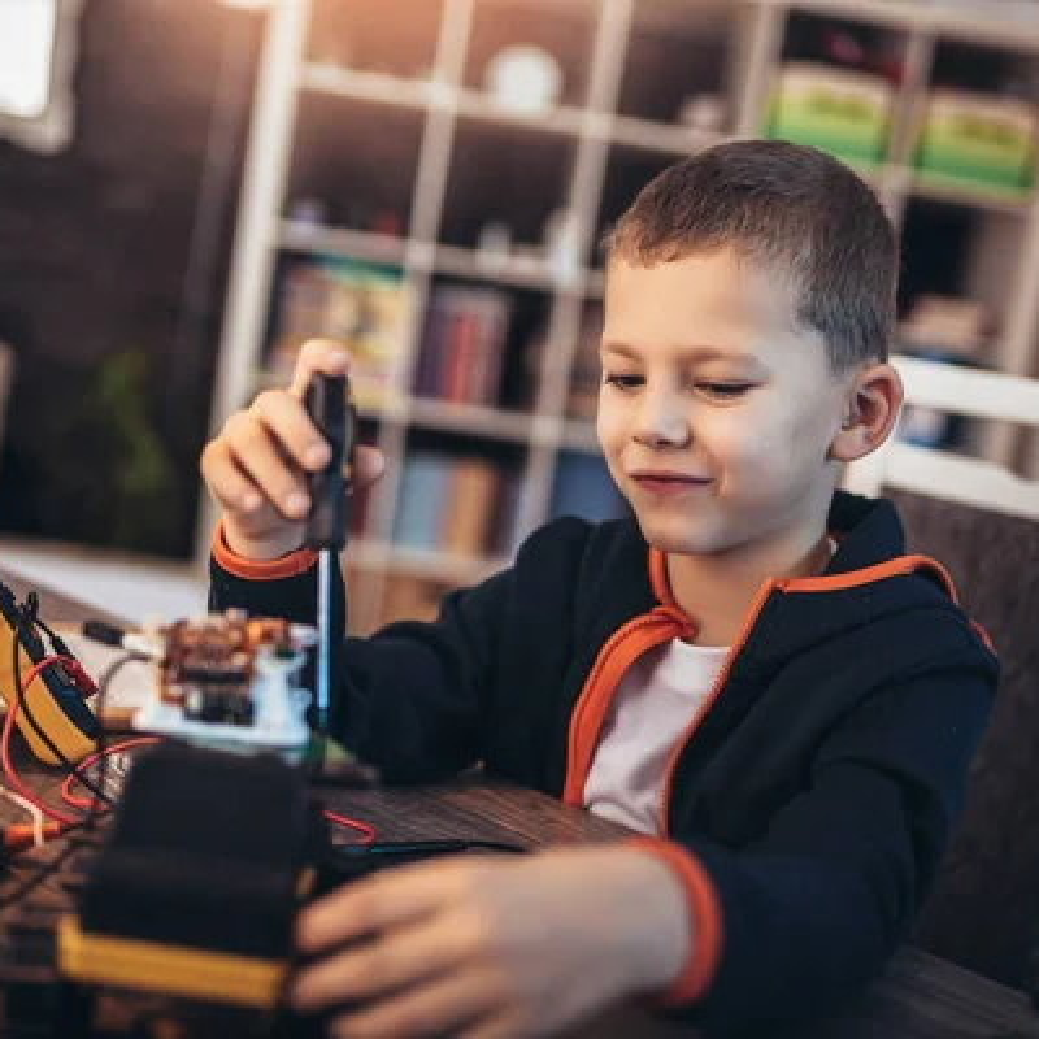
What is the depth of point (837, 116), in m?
3.80
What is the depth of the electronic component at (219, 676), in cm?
69.6
